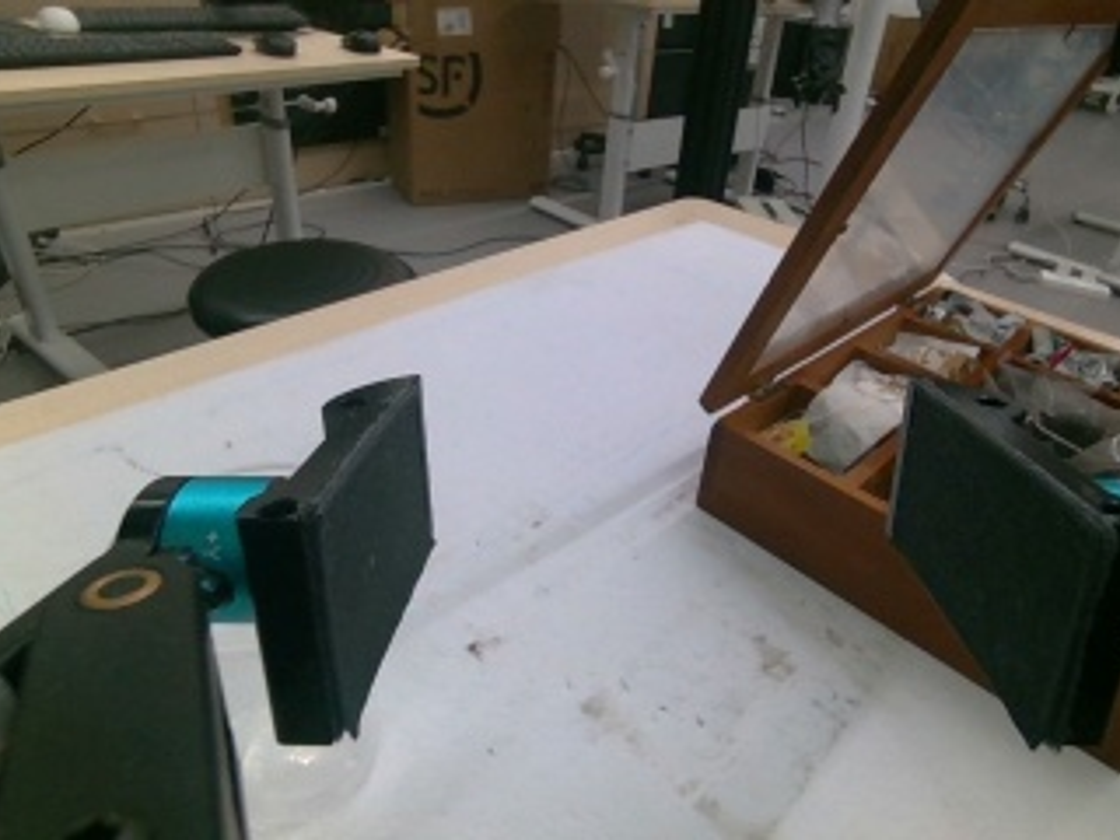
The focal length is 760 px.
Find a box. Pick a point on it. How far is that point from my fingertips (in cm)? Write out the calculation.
Where the fingertips would meet: at (663, 433), depth ≈ 11.2 cm
Box: at (467, 106), depth ≈ 248.7 cm
Forward = object depth - fingertip depth = 248.7 - 11.2 = 237.5 cm
Right of the fingertips ≈ -43.1 cm
Down from the fingertips ≈ -103.0 cm
Total distance = √(forward² + right² + down²) = √(237.5² + (-43.1)² + (-103.0)²) = 262.4 cm
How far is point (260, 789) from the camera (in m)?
0.24
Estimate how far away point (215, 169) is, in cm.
179.0
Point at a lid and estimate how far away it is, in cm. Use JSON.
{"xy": [995, 78], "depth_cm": 31.2}
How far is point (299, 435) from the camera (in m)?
0.40
